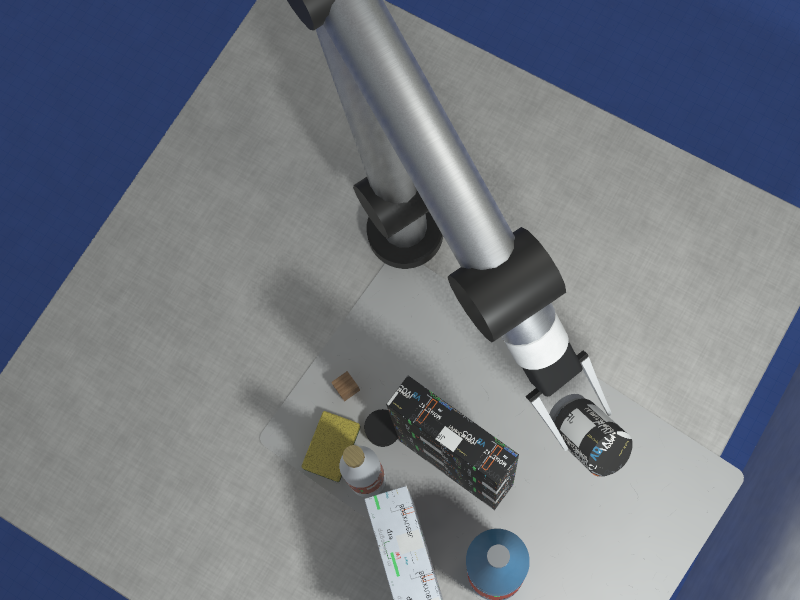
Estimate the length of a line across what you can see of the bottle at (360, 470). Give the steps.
True span ≈ 5.6 cm
Endpoints: (345, 478), (379, 461)
Span in the image = √((379 - 345)² + (478 - 461)²) = 38 px
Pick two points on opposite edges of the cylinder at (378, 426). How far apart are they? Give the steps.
True span ≈ 5.9 cm
Endpoints: (373, 411), (385, 446)
Span in the image = √((385 - 373)² + (446 - 411)²) = 37 px
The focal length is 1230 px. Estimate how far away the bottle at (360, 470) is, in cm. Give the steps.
Distance = focal length × true span / span in the image = 1230 × 5.6 / 38 = 181.3 cm
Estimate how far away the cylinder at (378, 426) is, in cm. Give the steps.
Distance = focal length × true span / span in the image = 1230 × 5.9 / 37 = 196.1 cm
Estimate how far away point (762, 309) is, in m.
2.01
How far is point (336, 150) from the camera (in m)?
2.14
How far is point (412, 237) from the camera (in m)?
2.00
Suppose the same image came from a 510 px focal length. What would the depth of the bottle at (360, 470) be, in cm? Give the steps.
Distance = focal length × true span / span in the image = 510 × 5.6 / 38 = 75.2 cm
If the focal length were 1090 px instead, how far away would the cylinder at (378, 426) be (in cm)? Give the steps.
Distance = focal length × true span / span in the image = 1090 × 5.9 / 37 = 173.8 cm
